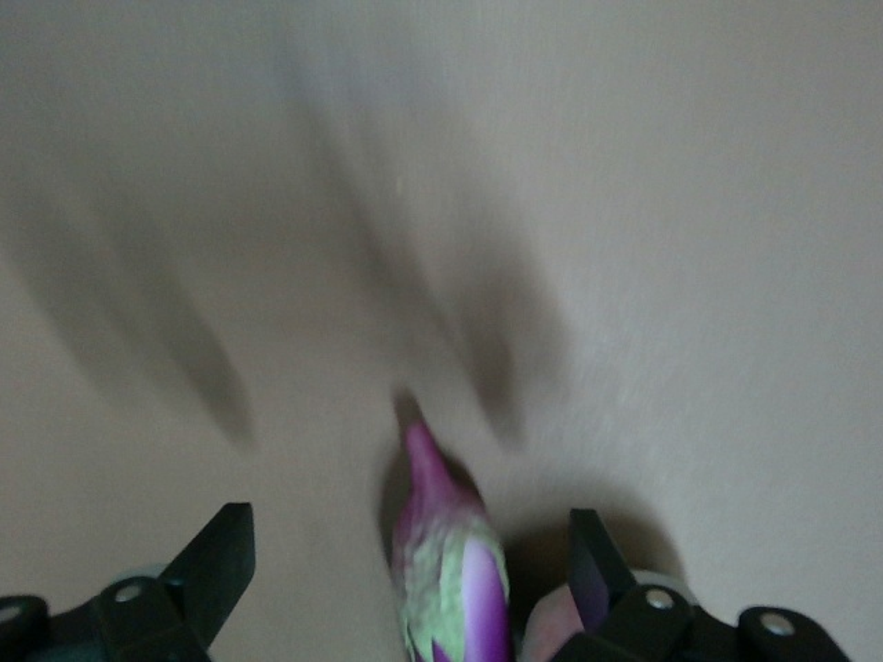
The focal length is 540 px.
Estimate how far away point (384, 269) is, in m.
0.166
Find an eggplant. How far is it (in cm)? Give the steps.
Location: (449, 553)
Edges: (392, 544), (498, 538)
Size in pixels = sqrt((498 - 392)**2 + (544 - 538)**2) = 106 px
Physical size ~ 3.5 cm
Distance from the camera = focal length * physical size / size in pixels = 540 * 3.5 / 106 = 17.8 cm
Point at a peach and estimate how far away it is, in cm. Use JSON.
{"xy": [551, 628], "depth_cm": 17.1}
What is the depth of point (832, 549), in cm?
19.5
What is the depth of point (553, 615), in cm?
17.5
